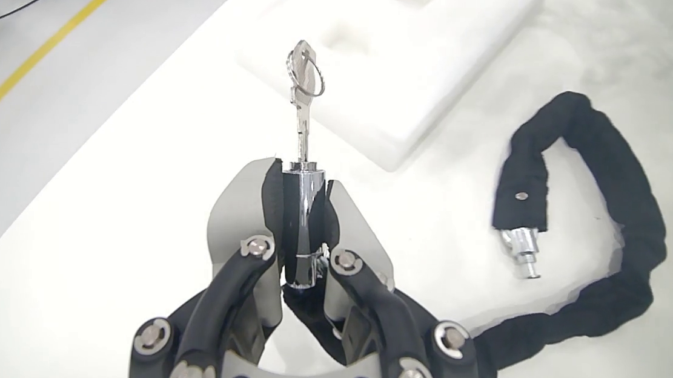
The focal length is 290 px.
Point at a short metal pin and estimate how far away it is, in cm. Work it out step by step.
Pixel: (523, 253)
Endpoints: (518, 229), (520, 272)
Apparent size = √((520 - 518)² + (272 - 229)²) = 43 px
True size ≈ 3.1 cm
Depth = focal length × true size / apparent size = 290 × 3.1 / 43 = 20.9 cm
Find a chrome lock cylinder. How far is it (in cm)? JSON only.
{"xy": [302, 202], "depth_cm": 11.1}
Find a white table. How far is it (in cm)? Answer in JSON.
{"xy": [85, 225], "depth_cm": 24.3}
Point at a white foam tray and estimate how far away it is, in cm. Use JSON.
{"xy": [418, 1], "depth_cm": 27.8}
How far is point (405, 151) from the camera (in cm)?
21.9
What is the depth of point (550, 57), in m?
0.28
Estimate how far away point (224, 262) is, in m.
0.09
